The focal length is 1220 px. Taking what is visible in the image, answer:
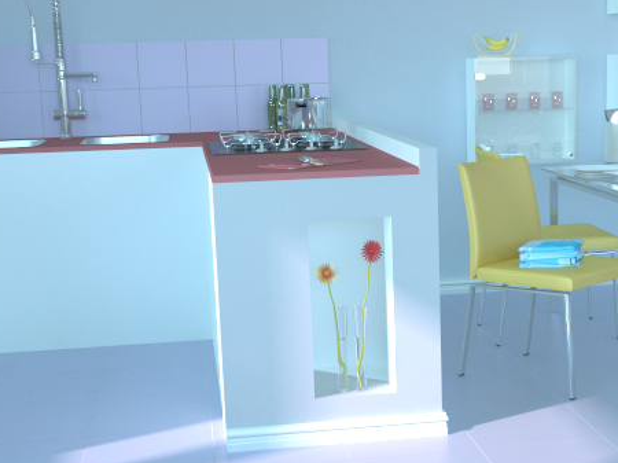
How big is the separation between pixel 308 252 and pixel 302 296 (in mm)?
120

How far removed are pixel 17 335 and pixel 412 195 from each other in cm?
195

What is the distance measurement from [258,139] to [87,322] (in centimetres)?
98

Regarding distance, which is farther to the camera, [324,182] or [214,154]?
[214,154]

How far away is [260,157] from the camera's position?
3.76m

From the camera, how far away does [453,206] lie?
5.31m

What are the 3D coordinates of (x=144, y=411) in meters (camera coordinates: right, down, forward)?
(-0.50, 0.55, 3.74)

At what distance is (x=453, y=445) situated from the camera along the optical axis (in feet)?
10.7

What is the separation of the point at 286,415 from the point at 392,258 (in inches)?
20.4

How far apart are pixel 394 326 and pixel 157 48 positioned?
2.19m

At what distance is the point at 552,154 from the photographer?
16.9 feet

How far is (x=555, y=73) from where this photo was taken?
16.8 ft

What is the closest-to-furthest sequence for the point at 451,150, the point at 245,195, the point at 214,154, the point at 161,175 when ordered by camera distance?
the point at 245,195, the point at 214,154, the point at 161,175, the point at 451,150

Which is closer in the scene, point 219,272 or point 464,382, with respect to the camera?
point 219,272

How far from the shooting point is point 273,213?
10.6 feet

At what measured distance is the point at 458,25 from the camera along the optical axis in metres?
5.20

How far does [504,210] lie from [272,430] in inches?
46.5

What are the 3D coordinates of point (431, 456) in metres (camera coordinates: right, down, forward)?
(0.33, 0.60, 3.19)

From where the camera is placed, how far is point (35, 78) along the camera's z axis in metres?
5.05

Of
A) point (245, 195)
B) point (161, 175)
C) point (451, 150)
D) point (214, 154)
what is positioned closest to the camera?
point (245, 195)

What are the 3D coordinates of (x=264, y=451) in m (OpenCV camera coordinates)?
(-0.12, 0.60, 3.30)

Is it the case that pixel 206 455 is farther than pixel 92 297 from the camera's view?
No

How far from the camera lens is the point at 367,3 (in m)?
5.15
